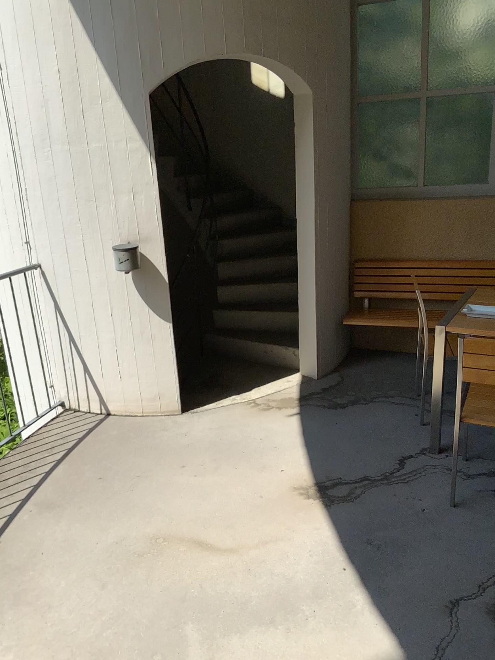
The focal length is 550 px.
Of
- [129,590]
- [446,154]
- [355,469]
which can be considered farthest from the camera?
[446,154]

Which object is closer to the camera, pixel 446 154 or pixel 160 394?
pixel 160 394

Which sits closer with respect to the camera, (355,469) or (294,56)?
(355,469)

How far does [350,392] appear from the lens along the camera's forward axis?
12.6 ft

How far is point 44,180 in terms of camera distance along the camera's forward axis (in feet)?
11.0

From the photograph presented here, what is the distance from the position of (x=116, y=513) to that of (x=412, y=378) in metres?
2.33

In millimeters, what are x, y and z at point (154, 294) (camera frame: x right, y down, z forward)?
(-576, -181, 3449)

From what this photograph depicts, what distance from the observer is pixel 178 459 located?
3098 millimetres

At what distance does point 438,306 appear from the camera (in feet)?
13.8

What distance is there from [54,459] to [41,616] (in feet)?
3.79

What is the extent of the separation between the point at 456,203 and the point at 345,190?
0.85 meters

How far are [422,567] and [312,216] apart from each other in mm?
2370

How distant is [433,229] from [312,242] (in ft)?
3.58

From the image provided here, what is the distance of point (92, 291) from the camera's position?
3488 millimetres

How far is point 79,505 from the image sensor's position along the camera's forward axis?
270 cm

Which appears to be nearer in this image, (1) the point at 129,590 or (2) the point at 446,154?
(1) the point at 129,590

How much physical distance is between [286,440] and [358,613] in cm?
132

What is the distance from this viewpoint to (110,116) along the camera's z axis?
3.14m

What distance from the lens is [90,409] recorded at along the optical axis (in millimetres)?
3764

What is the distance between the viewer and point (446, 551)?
7.43 feet

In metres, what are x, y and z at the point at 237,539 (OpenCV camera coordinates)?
(-0.04, 0.95, 2.42)

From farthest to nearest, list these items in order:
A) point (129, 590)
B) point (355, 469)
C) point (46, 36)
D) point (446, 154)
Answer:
1. point (446, 154)
2. point (46, 36)
3. point (355, 469)
4. point (129, 590)

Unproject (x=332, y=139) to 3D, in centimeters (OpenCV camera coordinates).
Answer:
(61, -131, 391)
